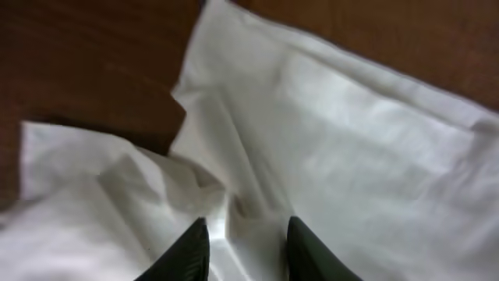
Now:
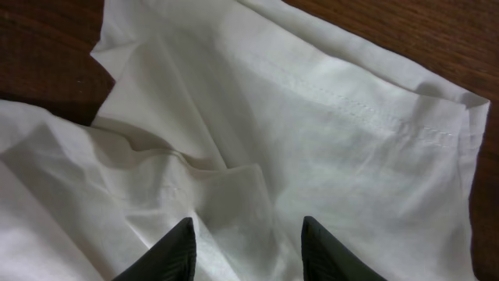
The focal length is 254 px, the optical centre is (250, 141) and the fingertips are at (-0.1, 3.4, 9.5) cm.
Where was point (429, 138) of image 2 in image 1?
[490, 176]
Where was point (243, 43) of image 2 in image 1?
[300, 85]
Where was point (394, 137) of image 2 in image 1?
[449, 174]
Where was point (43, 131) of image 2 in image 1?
[127, 161]
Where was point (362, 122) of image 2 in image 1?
[415, 159]
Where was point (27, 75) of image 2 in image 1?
[122, 112]
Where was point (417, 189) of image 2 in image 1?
[480, 225]
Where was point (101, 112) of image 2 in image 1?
[173, 147]
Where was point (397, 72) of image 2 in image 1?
[451, 110]
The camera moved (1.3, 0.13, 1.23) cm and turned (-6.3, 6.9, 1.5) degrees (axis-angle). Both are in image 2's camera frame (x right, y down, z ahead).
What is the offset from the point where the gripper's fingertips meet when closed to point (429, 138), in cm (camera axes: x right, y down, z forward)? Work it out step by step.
Match in image 1: (490, 176)
Lens distortion: small
With the camera's turn undone = (490, 176) rotated by (6.3, -6.9, -1.5) degrees = (437, 141)
Parallax in x = 437 − 429 = 8 px, too small to triangulate
Depth ≈ 12.0 cm
Right of the camera = (x − centre x) × depth / focal length = (429 − 250) × 12.0 / 254 = 8.5 cm
Down from the camera = (y − centre y) × depth / focal length = (138 − 141) × 12.0 / 254 = -0.1 cm
From the fingertips = (right, down, depth) − fingertips = (8.5, -0.1, 12.0) − (-0.1, 3.4, 9.5) = (8.6, -3.5, 2.5) cm
Between the fingers? no
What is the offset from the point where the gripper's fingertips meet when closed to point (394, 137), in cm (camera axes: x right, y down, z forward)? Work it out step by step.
Match in image 1: (449, 174)
Lens distortion: small, but the shift is too small to rely on once the turn is undone
Depth ≈ 11.9 cm
Right of the camera = (x − centre x) × depth / focal length = (394 − 250) × 11.9 / 254 = 6.7 cm
Down from the camera = (y − centre y) × depth / focal length = (137 − 141) × 11.9 / 254 = -0.2 cm
From the fingertips = (right, down, depth) − fingertips = (6.7, -0.2, 11.9) − (-0.1, 3.4, 9.5) = (6.8, -3.6, 2.4) cm
Between the fingers? no
